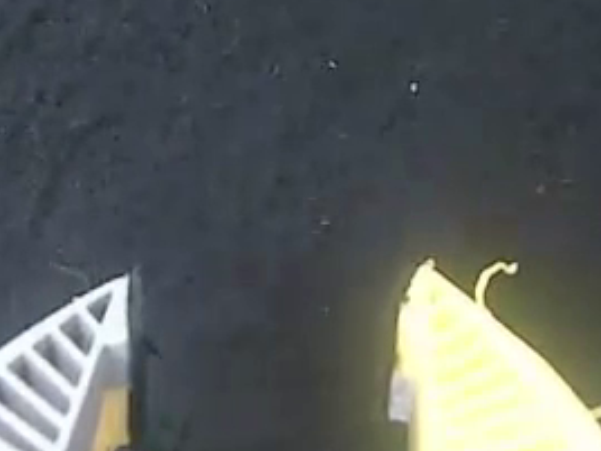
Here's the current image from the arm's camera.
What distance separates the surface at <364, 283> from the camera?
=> 0.182 m
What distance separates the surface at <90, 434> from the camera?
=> 0.107 m
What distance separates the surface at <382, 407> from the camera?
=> 0.176 m
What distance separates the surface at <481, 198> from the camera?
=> 0.190 m
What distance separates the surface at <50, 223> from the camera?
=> 0.176 m
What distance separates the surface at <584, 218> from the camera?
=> 0.192 m
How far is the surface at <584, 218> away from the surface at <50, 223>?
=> 0.097 m
